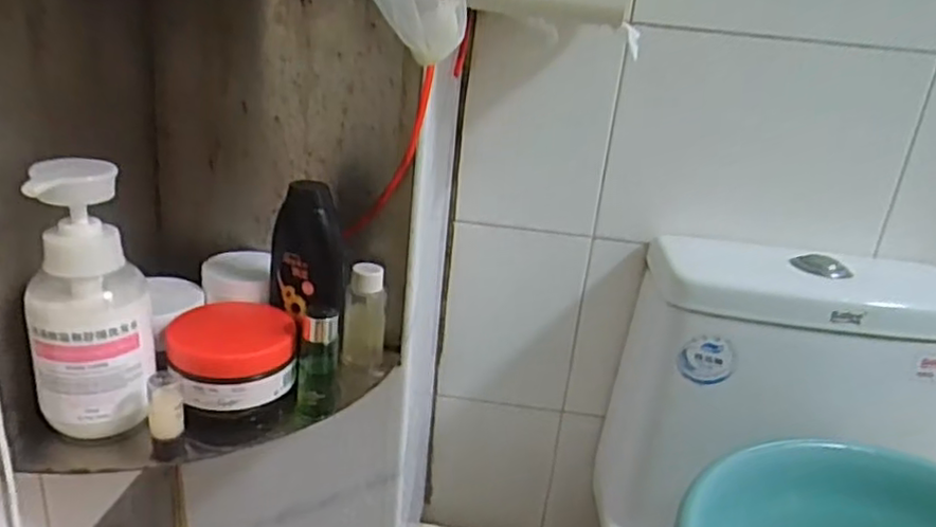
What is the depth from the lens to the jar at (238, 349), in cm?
52.7
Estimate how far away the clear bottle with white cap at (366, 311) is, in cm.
61.7
